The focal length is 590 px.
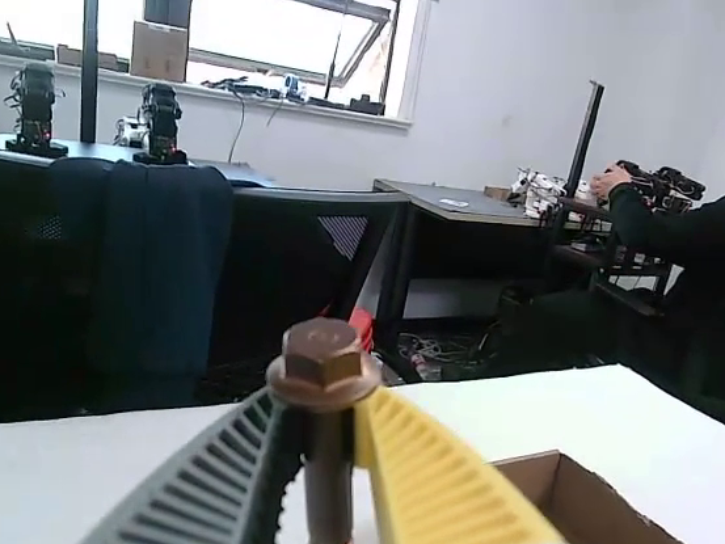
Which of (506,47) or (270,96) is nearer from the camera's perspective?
(270,96)

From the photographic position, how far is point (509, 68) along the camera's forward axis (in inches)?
86.76

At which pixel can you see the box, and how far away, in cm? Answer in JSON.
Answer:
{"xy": [578, 501], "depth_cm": 44.1}

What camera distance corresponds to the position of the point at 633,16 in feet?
7.67

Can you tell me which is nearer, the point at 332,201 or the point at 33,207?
the point at 33,207

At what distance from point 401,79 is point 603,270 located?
944 mm

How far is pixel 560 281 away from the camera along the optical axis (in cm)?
204.2

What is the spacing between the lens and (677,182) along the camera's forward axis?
68.62 inches

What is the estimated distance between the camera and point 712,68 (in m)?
2.30

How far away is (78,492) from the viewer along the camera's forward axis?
0.40m

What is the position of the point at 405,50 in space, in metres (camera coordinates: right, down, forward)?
(0.151, -0.773, 2.062)

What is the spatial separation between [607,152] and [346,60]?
1.18 m

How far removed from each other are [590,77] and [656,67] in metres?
0.33

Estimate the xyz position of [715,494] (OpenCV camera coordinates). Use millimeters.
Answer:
(306, 193, 518)

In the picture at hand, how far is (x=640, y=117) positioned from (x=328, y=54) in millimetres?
1357

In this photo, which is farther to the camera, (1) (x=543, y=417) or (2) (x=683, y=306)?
(2) (x=683, y=306)

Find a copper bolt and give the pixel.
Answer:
(319, 359)

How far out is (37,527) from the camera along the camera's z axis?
368 mm

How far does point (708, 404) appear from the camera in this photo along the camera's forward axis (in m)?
1.45
